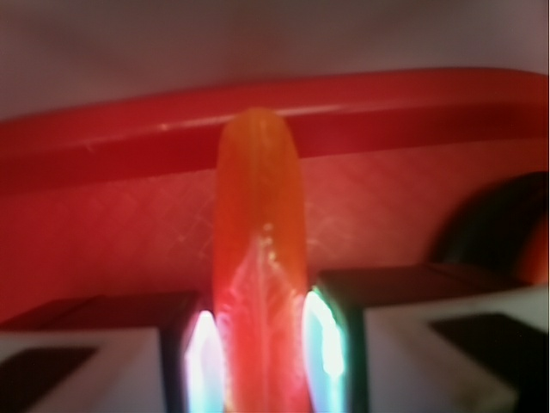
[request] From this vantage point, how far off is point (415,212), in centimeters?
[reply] Around 8.9 cm.
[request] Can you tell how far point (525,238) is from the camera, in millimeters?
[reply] I'd say 63 mm.
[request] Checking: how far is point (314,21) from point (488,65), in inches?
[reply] Just about 2.3 in.
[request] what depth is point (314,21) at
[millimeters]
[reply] It's about 63 mm away.
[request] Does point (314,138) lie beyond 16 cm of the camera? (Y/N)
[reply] N
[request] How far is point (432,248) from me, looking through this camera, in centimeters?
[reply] Depth: 8.8 cm.
